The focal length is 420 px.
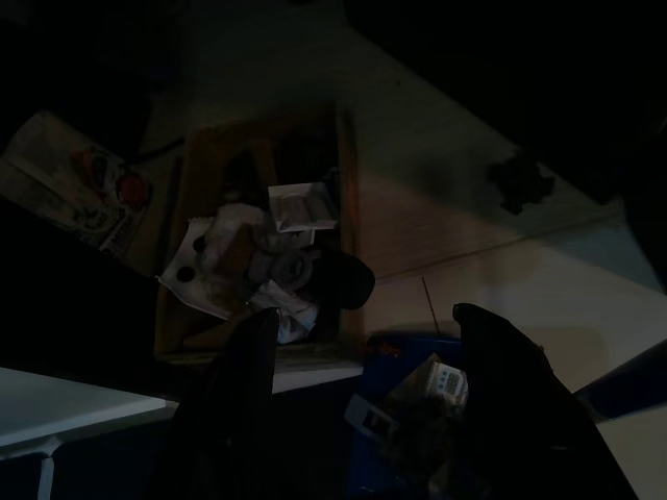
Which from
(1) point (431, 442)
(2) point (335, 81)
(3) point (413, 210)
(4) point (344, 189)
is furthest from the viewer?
(2) point (335, 81)

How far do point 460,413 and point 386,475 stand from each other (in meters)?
0.139

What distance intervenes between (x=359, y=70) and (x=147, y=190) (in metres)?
0.548

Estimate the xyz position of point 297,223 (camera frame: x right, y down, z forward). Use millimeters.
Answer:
(-47, -35, 636)

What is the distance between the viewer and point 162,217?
0.951 m

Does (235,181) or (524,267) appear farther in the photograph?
(235,181)

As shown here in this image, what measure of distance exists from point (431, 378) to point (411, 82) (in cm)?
60.4

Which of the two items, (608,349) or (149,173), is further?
(149,173)

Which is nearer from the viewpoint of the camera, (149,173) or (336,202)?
(336,202)

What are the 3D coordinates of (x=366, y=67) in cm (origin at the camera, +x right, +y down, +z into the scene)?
(8.2, -40.0, 94.5)

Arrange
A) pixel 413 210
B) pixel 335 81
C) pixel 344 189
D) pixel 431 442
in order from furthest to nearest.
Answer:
pixel 335 81 → pixel 413 210 → pixel 344 189 → pixel 431 442

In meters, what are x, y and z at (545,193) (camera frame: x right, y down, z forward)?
(0.340, -0.085, 0.667)

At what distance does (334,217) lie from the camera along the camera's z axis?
0.646 m

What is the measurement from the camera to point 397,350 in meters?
0.654

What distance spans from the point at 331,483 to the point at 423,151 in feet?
1.946

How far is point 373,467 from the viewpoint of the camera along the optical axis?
0.615 metres

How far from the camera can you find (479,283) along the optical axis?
0.680 meters

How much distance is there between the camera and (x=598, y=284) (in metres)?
0.621

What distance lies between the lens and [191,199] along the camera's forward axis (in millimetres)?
753

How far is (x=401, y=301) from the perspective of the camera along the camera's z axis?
27.81 inches

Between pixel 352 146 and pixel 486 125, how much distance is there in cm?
25.5

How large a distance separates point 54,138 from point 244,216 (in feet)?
1.529

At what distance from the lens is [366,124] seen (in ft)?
2.906
